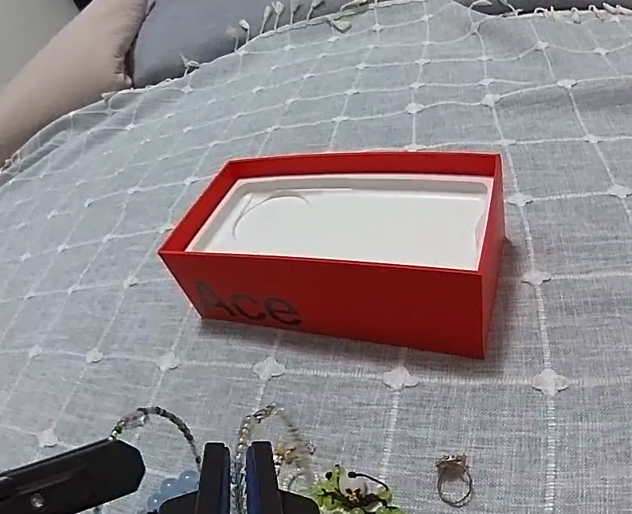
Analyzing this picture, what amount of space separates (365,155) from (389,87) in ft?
0.803

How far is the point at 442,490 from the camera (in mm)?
178

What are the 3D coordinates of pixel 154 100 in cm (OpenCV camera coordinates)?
(-23.7, -24.8, 68.6)

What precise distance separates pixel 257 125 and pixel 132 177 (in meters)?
0.153

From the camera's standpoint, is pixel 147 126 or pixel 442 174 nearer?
pixel 442 174

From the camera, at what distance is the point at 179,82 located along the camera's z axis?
698mm

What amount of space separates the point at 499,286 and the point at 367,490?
0.428 ft

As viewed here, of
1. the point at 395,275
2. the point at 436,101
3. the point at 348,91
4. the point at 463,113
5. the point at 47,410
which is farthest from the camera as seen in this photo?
the point at 348,91

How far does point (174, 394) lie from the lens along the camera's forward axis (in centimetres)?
26.1

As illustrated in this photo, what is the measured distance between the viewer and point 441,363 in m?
0.226

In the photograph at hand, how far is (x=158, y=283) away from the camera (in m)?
0.343

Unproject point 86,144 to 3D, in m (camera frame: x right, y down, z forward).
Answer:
(-0.342, -0.184, 0.670)

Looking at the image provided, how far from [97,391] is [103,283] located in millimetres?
119

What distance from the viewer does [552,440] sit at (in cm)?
17.7

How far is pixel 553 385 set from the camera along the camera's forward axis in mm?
196

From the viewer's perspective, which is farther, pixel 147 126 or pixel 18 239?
pixel 147 126

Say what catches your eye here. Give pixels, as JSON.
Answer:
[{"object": "ring", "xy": [454, 476]}]

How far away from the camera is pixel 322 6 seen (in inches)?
26.10
